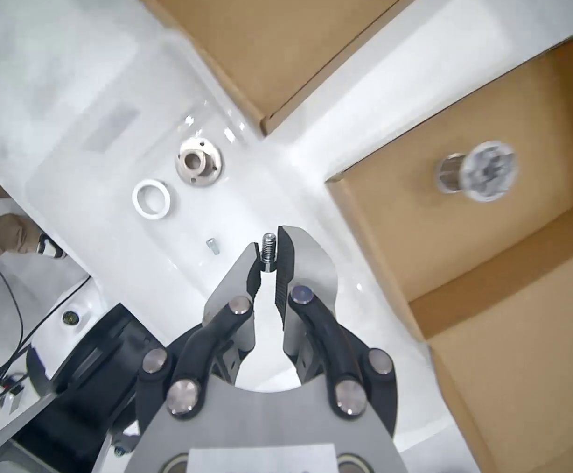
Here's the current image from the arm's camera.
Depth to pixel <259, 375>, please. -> Around 35.1 cm.
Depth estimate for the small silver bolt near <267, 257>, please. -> Around 12.0 cm.
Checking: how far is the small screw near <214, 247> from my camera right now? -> Around 29.5 cm.
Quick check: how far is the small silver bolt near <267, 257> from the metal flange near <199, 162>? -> Around 19.3 cm.
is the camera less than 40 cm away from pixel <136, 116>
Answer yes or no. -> Yes.
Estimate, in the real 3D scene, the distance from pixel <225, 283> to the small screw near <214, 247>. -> Around 21.0 cm.
